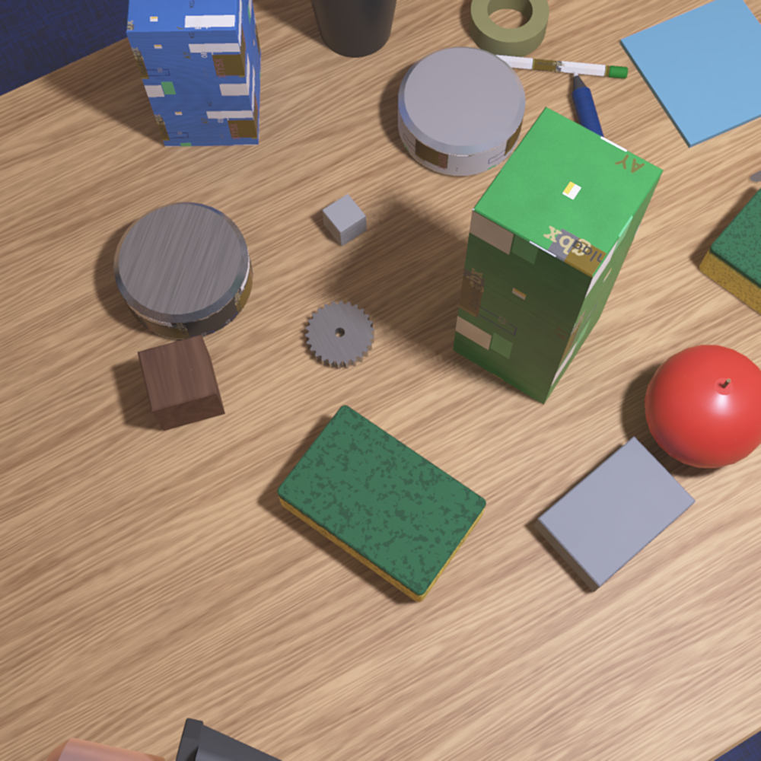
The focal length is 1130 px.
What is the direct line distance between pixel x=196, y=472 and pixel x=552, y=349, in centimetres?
Approx. 23.1 cm.

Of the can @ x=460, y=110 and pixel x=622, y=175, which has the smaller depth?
Pixel x=622, y=175.

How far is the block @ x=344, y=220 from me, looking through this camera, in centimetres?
Approx. 73.7 cm.

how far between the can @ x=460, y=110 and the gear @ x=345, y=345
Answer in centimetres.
Approx. 17.6 cm.

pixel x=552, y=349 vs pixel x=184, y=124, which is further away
Pixel x=184, y=124.

